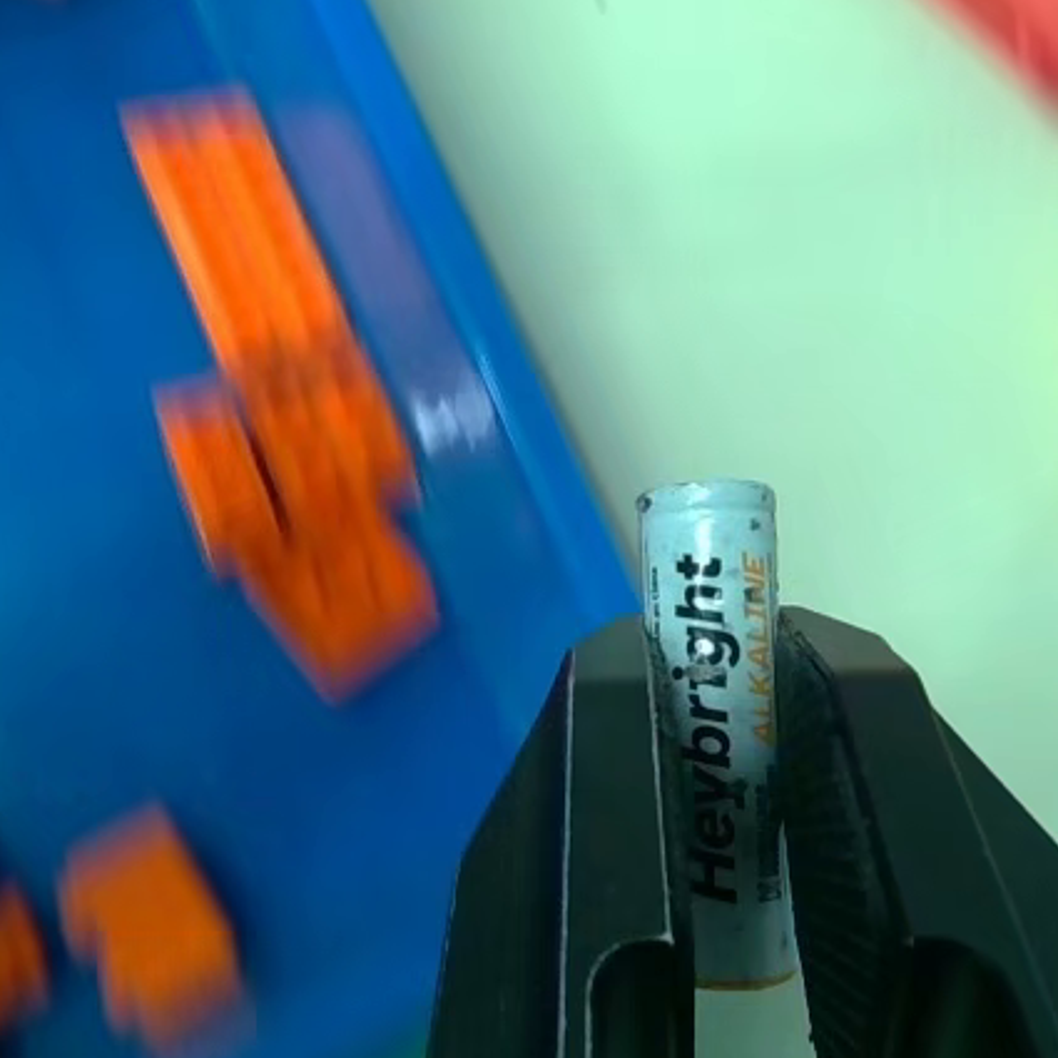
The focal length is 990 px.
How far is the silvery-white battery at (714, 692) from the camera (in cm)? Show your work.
Physical size ≈ 4.4 cm
Endpoints: (705, 484), (729, 989)
Size in pixels = √((729 - 705)² + (989 - 484)²) = 506 px
Distance from the camera = focal length × physical size / size in pixels = 990 × 4.4 / 506 = 8.6 cm
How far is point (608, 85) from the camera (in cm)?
28.7
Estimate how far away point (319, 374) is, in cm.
21.3
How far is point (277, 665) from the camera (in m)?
0.20
